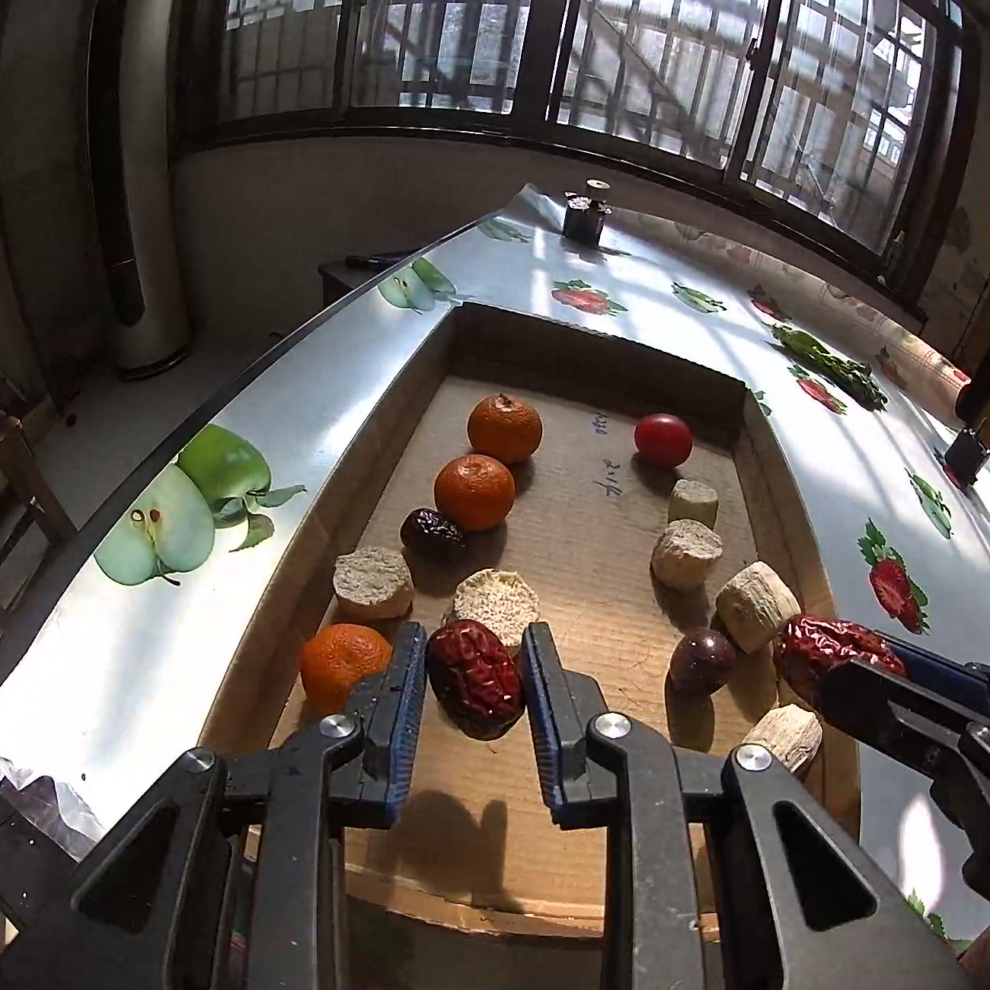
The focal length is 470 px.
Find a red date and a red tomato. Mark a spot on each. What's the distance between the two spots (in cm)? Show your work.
Red date: pixel (470, 668), depth ≈ 10.8 cm
Red tomato: pixel (665, 438), depth ≈ 23.1 cm
Gap in the image plane ≈ 12.7 cm
Depth gap = 23.1 - 10.8 = 12.3 cm
Straight-line distance = sqrt(gap in the image plane^2 + depth gap^2) = sqrt(12.7^2 + 12.3^2) = 17.7 cm
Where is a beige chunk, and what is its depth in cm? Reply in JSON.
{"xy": [686, 554], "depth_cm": 17.8}
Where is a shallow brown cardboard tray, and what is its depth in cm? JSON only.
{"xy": [474, 854], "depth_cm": 11.6}
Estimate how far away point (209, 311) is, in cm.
161.1
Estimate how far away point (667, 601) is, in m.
0.186
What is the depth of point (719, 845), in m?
0.057
